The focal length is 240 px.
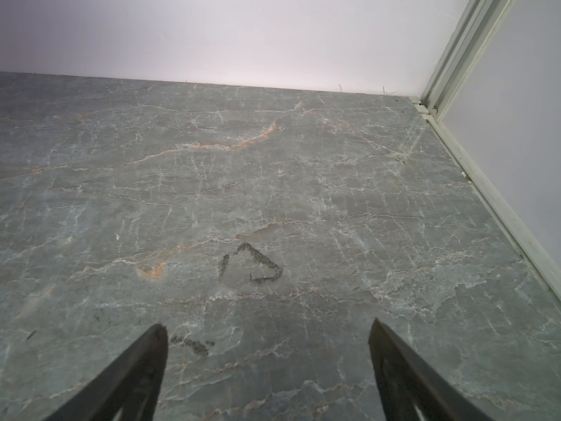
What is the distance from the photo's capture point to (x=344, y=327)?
6.53 inches

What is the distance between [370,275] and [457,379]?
73mm

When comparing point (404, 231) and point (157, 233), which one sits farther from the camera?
point (404, 231)

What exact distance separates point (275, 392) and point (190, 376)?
0.051 m

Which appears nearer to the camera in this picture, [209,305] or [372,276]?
[209,305]

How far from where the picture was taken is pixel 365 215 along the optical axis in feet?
0.748

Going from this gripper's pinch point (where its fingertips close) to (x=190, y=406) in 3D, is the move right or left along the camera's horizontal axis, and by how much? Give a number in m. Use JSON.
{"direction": "left", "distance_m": 0.046}

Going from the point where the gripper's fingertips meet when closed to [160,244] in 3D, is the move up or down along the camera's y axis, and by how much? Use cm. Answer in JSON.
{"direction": "up", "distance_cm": 2.3}

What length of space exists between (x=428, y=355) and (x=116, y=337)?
20.2cm

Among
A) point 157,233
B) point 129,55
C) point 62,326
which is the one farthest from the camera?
point 129,55

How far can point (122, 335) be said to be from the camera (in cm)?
14.9

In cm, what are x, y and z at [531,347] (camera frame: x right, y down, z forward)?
(16.5, 8.5, 16.9)

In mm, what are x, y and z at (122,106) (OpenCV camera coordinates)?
(-222, -136, 314)

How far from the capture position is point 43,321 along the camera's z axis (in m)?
0.149

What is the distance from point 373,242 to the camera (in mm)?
209

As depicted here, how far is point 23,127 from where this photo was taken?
0.271 metres

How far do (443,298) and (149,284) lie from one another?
0.717 ft

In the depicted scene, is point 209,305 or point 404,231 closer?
point 209,305

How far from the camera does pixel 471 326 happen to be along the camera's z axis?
0.174m

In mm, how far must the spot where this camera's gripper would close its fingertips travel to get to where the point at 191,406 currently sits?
79

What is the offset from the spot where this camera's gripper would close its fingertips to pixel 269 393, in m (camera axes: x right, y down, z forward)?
(-0.002, 0.051, 0.044)

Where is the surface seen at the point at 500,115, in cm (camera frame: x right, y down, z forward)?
(27.0, -10.9, 30.4)

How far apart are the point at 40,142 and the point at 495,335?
46.1cm

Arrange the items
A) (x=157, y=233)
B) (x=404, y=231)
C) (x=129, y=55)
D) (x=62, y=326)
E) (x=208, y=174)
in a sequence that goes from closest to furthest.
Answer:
(x=62, y=326) → (x=157, y=233) → (x=404, y=231) → (x=208, y=174) → (x=129, y=55)

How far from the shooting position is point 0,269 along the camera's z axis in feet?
0.546

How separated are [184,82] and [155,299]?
0.333 metres

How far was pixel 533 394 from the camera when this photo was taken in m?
0.153
